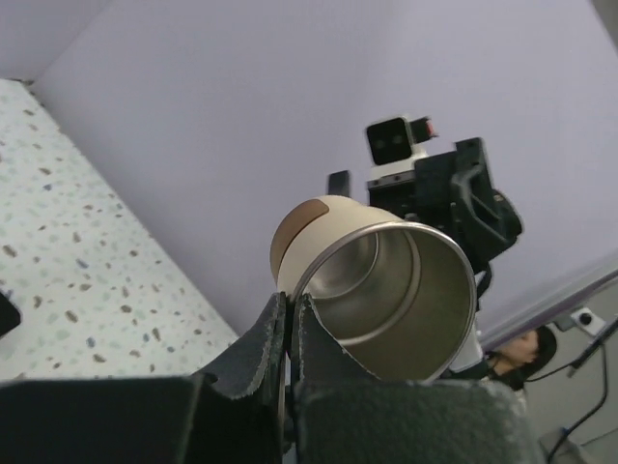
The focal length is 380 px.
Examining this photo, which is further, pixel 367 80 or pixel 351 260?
pixel 367 80

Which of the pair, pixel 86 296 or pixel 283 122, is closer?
pixel 86 296

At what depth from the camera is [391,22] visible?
0.699m

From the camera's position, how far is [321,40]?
0.721 m

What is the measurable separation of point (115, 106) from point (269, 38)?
361mm

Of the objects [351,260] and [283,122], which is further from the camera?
[283,122]

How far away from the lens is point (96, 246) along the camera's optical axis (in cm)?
64.7

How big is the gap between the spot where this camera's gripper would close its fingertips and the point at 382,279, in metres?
0.061

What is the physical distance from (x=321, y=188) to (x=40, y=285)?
20.13 inches

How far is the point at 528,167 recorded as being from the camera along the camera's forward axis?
73.6 cm

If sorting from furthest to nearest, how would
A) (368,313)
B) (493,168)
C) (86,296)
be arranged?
1. (493,168)
2. (86,296)
3. (368,313)

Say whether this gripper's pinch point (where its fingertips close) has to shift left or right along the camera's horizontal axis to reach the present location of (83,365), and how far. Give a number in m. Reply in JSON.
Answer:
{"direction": "left", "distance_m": 0.303}

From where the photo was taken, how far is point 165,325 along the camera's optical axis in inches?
26.63

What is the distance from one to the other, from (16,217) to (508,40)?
2.859 feet

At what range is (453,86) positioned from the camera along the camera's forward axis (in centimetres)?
71.3

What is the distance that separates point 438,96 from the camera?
72.1cm

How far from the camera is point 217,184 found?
817mm

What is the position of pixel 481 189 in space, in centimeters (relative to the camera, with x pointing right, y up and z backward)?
(13.0, 3.5, -29.3)

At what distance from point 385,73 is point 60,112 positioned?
69.6cm

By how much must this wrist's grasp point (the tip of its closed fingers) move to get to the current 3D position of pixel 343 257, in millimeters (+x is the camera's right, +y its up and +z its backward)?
(23, 13, -47)

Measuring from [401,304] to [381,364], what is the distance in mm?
32

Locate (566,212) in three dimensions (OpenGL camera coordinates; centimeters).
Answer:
(50.6, 4.6, -75.1)

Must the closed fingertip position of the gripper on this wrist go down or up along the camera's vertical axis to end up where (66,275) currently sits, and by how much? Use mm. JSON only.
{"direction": "down", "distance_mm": 36}

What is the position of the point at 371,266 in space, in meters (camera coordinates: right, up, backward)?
(0.029, -0.016, -0.195)

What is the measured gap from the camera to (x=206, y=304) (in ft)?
2.706

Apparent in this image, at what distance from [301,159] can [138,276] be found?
0.391m

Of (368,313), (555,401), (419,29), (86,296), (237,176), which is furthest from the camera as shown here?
(555,401)
